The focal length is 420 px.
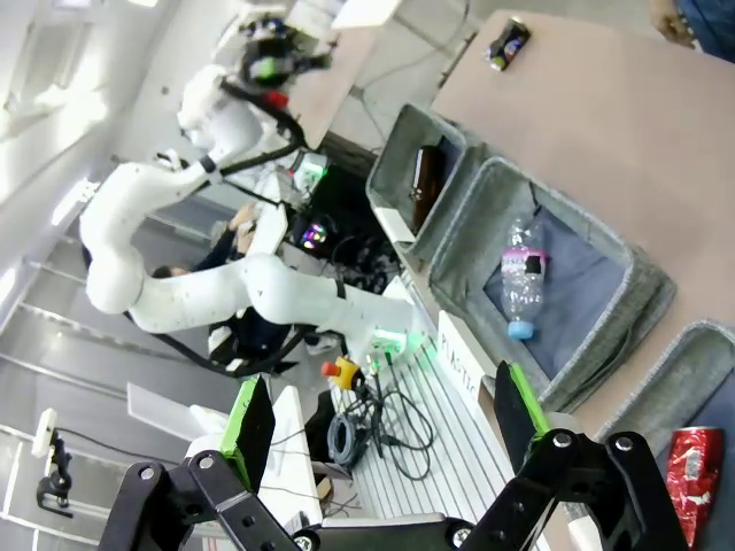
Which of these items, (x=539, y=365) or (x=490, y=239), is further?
(x=490, y=239)

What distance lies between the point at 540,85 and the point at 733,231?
45.1cm

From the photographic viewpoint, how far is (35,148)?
2815 mm

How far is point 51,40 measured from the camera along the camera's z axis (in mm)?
2181

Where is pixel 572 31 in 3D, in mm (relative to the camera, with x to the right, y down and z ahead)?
(364, -460, 602)

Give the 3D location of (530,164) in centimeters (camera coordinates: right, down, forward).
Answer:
(24.8, -18.8, 61.0)

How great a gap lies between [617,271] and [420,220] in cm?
43.1

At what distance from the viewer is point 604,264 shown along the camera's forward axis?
1.439ft

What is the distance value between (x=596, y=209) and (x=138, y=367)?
4.36m

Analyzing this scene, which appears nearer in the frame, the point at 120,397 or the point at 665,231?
the point at 665,231

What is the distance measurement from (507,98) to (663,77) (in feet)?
1.11

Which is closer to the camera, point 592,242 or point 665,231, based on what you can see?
point 665,231

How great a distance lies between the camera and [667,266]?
368mm

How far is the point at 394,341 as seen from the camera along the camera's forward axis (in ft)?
3.29

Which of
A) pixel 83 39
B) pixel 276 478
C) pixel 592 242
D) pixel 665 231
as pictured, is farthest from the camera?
pixel 83 39

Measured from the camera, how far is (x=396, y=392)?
0.96 metres

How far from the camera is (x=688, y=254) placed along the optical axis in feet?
1.14

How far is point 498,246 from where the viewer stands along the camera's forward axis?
585mm

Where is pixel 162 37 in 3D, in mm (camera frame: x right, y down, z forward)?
(-2709, -3168, 4220)

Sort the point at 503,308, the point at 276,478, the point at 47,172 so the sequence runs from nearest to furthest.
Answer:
the point at 503,308 < the point at 276,478 < the point at 47,172

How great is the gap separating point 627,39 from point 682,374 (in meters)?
0.51

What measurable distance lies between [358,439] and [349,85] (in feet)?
4.72

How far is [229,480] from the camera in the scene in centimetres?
9.3
